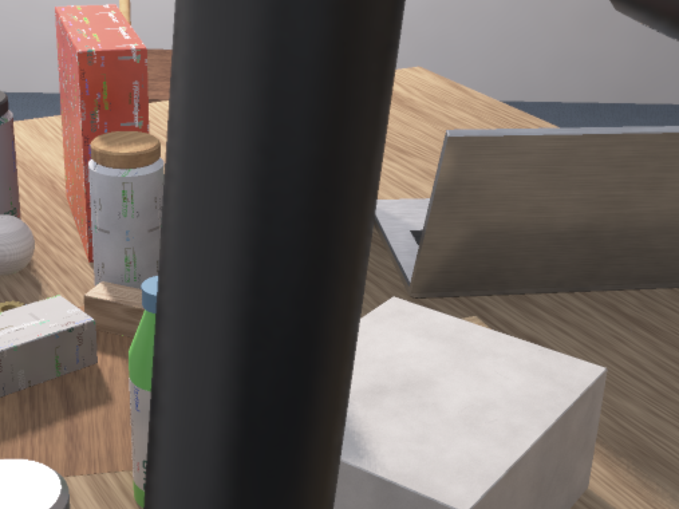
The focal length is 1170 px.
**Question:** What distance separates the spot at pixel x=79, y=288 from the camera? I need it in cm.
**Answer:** 108.0 centimetres

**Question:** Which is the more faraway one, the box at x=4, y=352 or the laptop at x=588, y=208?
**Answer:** the laptop

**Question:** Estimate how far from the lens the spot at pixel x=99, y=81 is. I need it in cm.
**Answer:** 106.0 centimetres

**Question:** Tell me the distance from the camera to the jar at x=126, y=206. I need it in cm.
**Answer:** 99.8 centimetres

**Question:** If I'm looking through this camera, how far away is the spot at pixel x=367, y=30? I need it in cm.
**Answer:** 28.8 centimetres

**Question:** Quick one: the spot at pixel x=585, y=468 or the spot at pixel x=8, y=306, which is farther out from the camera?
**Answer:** the spot at pixel x=8, y=306

